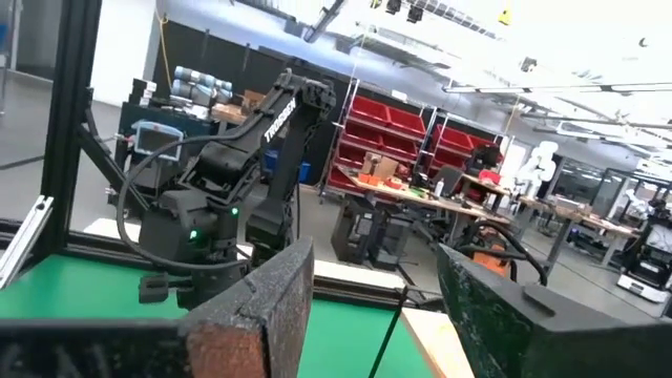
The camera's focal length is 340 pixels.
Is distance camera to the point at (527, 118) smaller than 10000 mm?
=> Yep.
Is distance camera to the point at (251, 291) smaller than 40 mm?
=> Nope.
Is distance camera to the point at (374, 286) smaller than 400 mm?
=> Nope.
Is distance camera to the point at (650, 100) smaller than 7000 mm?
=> Yep.
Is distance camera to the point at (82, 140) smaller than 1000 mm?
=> Yep.
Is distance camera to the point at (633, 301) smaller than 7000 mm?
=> Yep.
